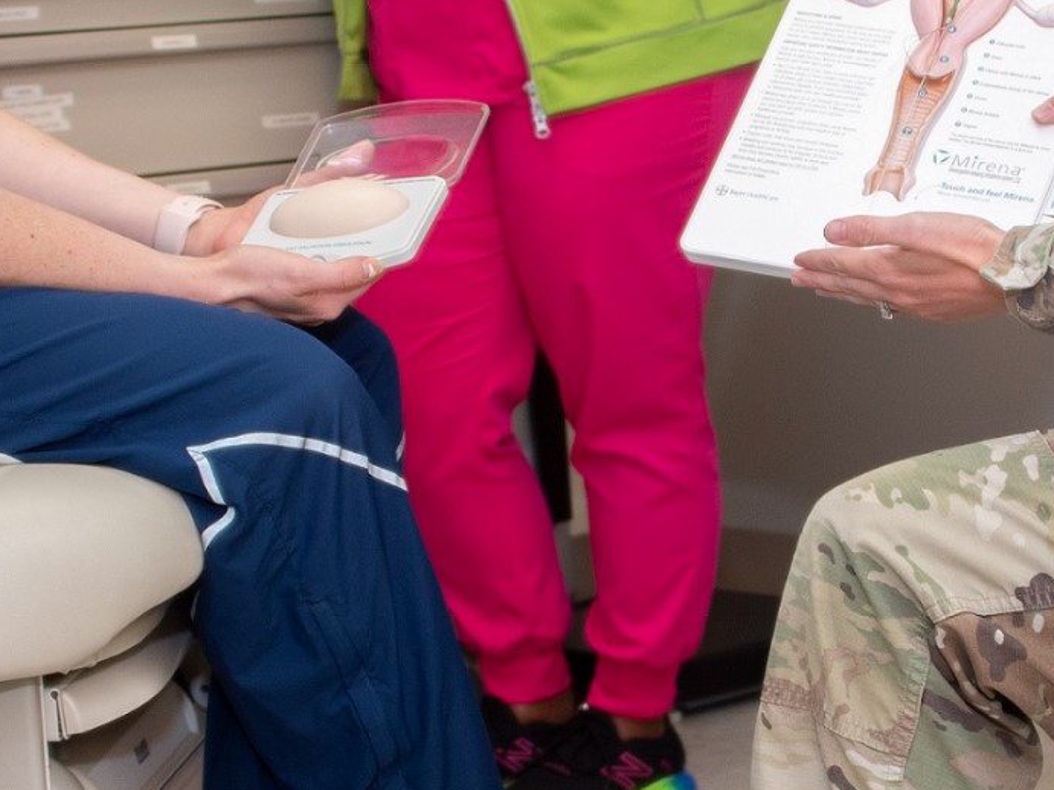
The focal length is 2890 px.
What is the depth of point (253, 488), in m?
1.844
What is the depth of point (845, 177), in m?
2.020
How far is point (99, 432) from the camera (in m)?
1.878
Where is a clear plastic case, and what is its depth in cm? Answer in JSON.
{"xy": [371, 180], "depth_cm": 210.0}
